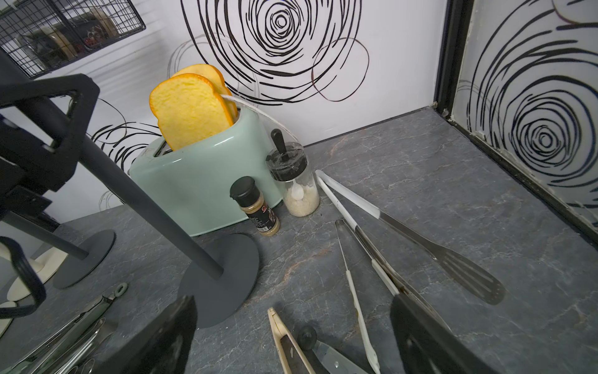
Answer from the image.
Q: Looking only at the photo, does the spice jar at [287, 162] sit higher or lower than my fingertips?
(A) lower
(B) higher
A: B
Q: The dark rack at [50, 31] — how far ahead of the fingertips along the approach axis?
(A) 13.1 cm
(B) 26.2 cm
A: B
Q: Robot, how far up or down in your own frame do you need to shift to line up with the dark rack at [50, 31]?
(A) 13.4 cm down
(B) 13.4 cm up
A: B
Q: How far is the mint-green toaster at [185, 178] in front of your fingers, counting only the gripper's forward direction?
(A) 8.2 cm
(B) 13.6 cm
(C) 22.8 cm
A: C
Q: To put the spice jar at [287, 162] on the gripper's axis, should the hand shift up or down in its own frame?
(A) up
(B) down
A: B
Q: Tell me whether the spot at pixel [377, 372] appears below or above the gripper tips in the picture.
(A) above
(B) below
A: B
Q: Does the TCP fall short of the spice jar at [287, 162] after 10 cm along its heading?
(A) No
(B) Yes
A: B
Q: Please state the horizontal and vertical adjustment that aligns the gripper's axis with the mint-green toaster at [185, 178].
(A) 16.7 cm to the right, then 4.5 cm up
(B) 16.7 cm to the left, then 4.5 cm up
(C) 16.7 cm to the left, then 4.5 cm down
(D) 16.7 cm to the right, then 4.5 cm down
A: C
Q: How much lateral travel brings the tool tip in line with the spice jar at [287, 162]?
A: 1.0 cm to the left
